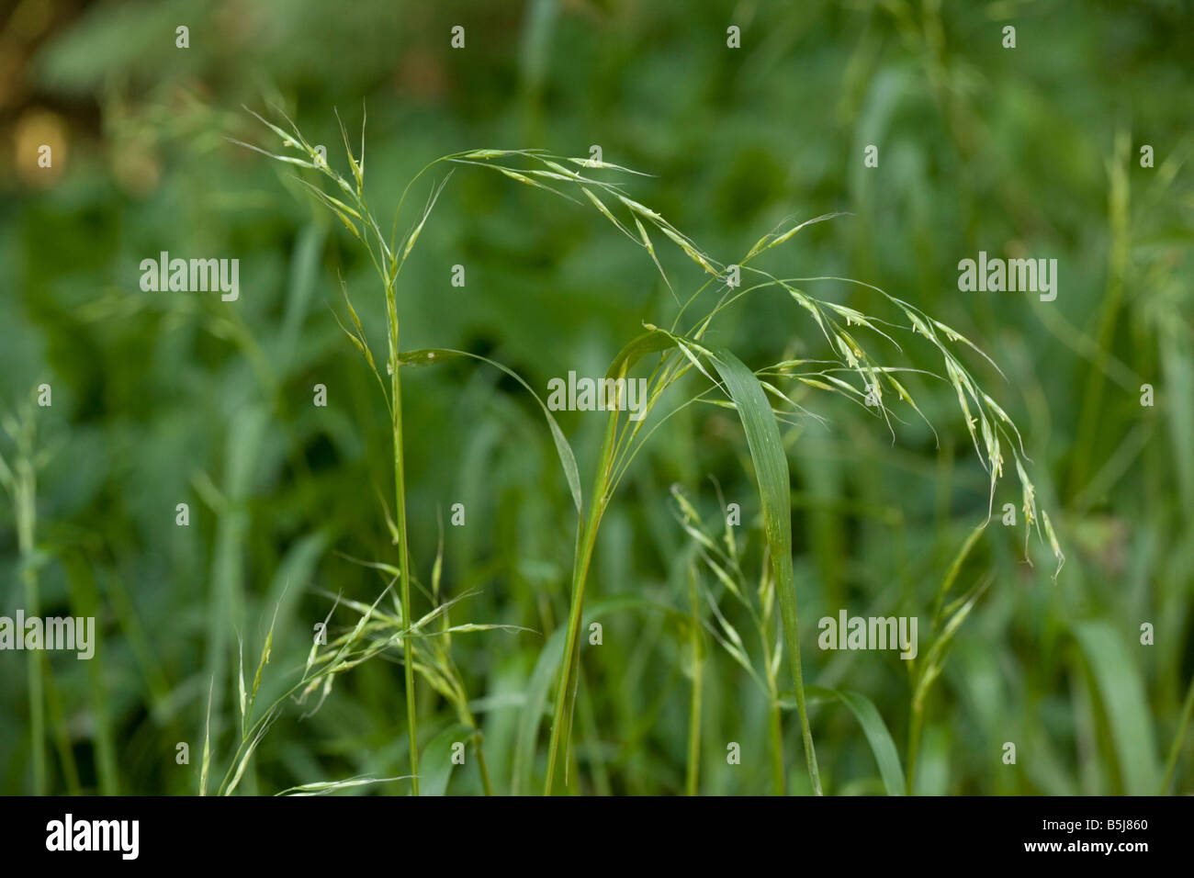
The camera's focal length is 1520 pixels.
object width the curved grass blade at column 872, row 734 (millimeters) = 8
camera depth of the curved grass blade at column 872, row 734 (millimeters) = 538
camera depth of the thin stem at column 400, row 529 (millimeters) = 468
